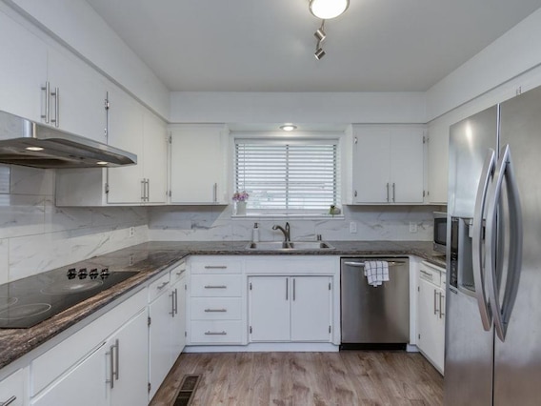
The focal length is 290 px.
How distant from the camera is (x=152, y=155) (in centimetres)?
258

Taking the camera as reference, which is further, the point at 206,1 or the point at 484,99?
the point at 484,99

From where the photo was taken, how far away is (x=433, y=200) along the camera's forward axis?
108 inches

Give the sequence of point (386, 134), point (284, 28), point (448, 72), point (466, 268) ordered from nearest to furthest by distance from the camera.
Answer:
point (466, 268)
point (284, 28)
point (448, 72)
point (386, 134)

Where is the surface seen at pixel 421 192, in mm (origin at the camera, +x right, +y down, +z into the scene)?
(1529, -101, 2866)

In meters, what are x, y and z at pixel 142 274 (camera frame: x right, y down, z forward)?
(-0.77, 0.43, 1.73)

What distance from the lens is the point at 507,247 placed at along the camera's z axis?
114 cm

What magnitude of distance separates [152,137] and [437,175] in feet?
8.71

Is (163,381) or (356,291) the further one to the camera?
(356,291)

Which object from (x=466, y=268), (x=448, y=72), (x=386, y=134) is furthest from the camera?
(x=386, y=134)

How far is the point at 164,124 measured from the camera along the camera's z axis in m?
2.83

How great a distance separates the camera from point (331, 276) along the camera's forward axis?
2.56 m

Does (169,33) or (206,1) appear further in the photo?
(169,33)

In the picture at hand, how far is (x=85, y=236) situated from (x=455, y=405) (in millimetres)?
2570

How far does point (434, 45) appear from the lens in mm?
2019

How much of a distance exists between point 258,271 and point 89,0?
2.18 metres

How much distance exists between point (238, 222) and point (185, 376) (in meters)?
1.53

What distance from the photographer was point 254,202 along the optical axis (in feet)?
10.9

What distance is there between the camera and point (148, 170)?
2480 mm

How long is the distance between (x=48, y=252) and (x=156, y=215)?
1403 millimetres

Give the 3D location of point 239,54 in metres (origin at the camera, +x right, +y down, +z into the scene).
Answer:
(-0.23, -1.12, 2.16)

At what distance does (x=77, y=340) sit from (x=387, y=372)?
2186mm

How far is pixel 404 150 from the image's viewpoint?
2882 mm
